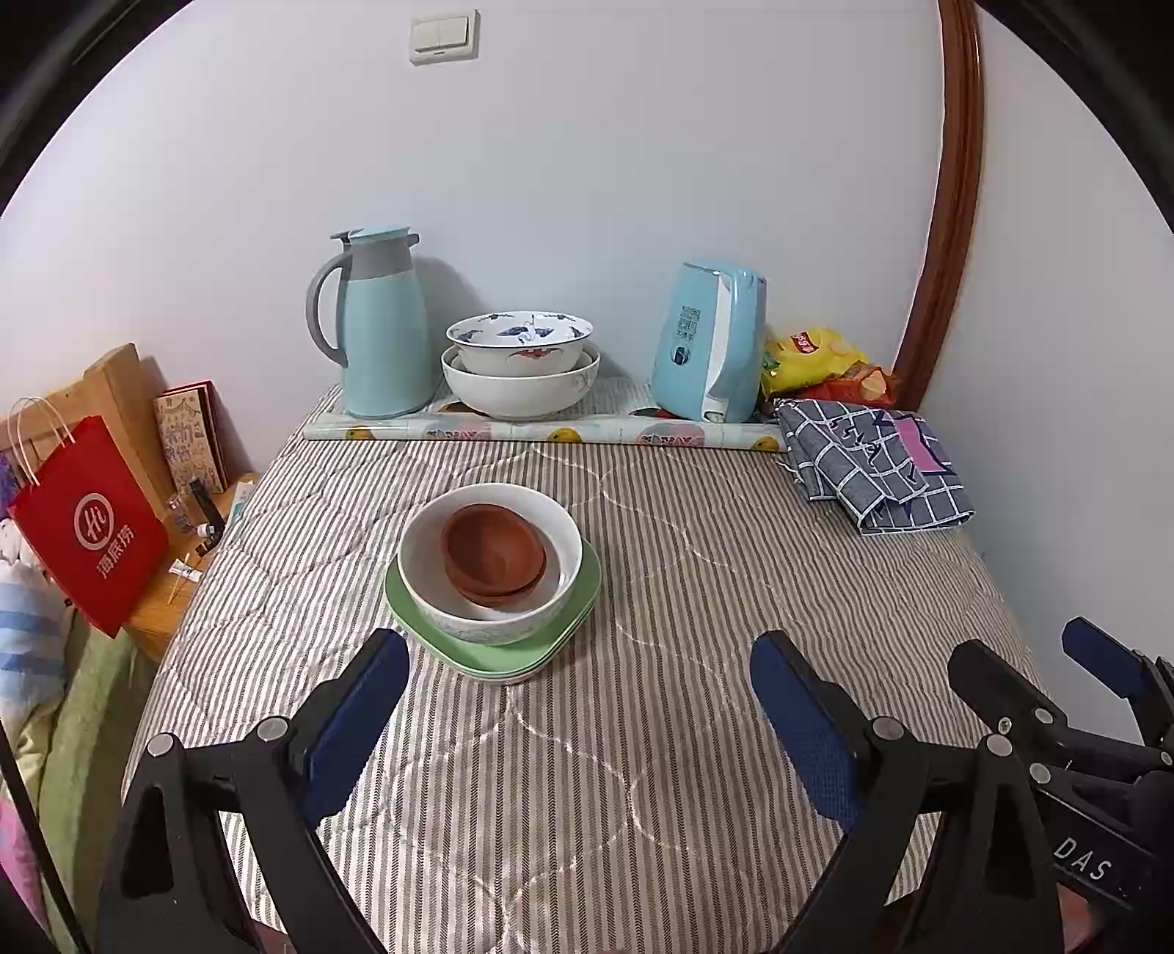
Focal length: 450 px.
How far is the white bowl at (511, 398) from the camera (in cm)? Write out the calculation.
Real span ≈ 16.8 cm
Opposite edges: (448, 383), (594, 382)
Span in the image = sqrt((594 - 448)^2 + (383 - 382)^2) = 146 px
Depth = focal length * real span / span in the image = 450 * 16.8 / 146 = 51.8 cm
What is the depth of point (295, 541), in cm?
37.4
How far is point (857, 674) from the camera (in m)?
0.300
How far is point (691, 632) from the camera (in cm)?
33.6
